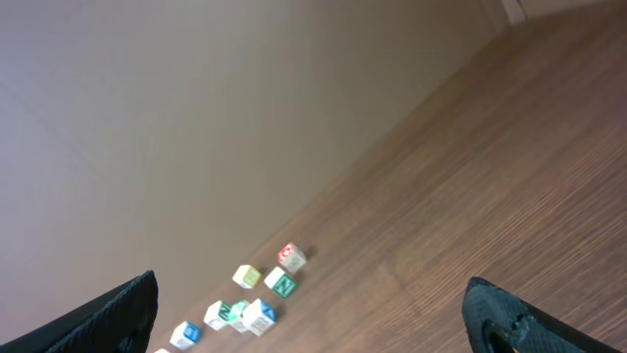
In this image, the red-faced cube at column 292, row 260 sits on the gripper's left.
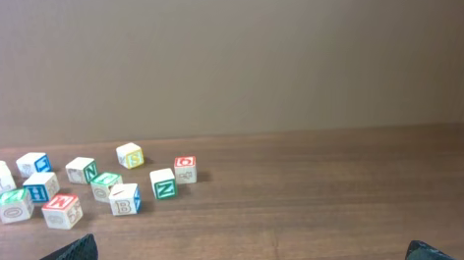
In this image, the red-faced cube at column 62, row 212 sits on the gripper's left.
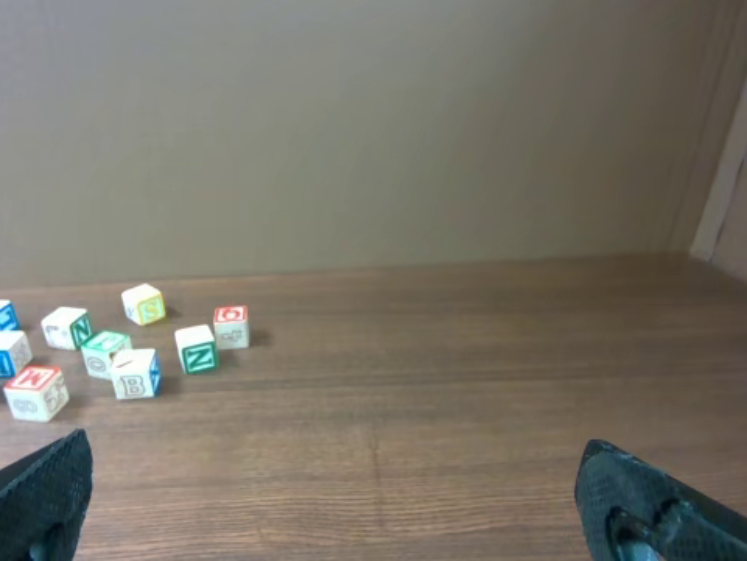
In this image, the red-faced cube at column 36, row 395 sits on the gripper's left.
